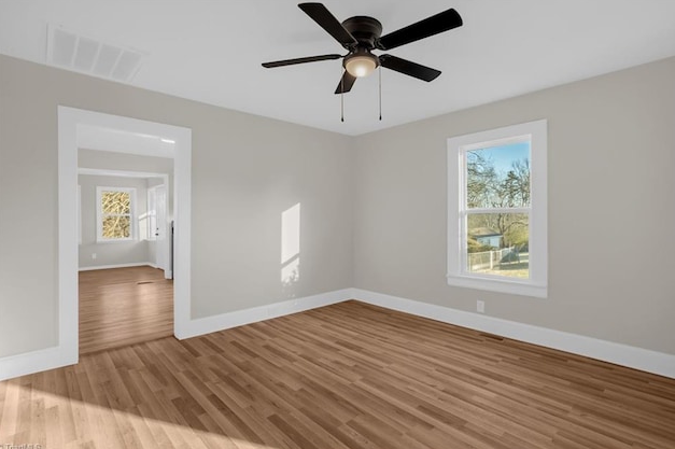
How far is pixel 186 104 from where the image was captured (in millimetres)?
3894

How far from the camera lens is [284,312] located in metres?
4.76

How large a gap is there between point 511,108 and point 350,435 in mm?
3596

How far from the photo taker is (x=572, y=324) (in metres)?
3.43

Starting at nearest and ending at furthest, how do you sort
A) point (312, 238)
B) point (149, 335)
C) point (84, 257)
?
point (149, 335) < point (312, 238) < point (84, 257)

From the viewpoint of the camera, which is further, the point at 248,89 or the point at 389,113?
the point at 389,113

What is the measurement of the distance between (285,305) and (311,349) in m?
1.32

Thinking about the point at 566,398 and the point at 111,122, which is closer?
the point at 566,398

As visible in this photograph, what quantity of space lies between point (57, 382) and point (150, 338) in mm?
1028

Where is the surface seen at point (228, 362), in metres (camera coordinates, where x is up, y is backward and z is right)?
(-1.27, -3.23, -1.00)

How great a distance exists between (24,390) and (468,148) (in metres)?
4.87

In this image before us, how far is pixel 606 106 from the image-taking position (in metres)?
3.20

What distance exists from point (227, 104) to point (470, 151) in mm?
2995

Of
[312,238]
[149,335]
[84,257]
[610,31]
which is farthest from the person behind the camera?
[84,257]

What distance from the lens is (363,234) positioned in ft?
18.3

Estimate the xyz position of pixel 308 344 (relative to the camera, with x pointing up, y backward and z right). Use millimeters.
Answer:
(-1270, -3710, -309)

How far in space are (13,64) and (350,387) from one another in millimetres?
3810

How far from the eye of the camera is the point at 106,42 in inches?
104

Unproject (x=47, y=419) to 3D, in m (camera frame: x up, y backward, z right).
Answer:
(-1.29, -2.33, -1.92)

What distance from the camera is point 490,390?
8.86 feet

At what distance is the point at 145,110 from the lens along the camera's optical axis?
361 centimetres

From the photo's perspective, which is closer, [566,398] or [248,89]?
[566,398]

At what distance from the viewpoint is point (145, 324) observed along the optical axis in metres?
4.33
